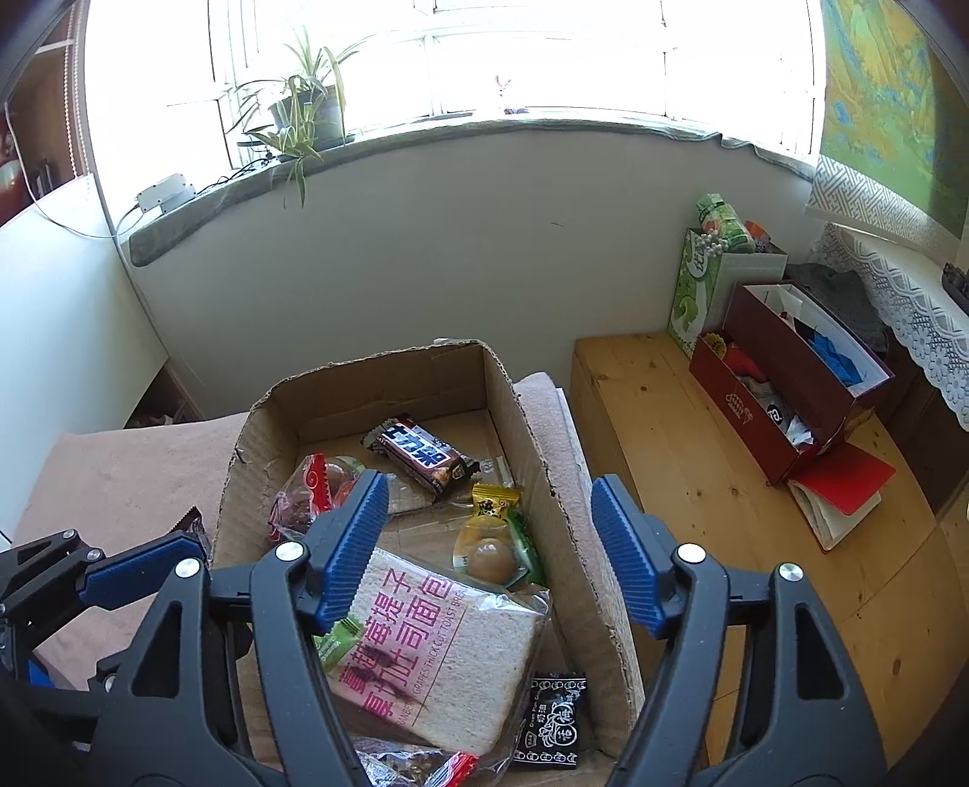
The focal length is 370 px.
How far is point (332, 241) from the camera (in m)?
0.566
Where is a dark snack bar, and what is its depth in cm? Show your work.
Pixel: (425, 457)
Opposite edges: (406, 474), (434, 436)
Size in pixels = sqrt((434 - 406)**2 + (474 - 436)**2) = 47 px
Actual size ~ 3.0 cm
Distance from the camera = focal length * actual size / size in pixels = 370 * 3.0 / 47 = 23.6 cm
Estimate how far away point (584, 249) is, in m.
0.626
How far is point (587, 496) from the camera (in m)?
0.224
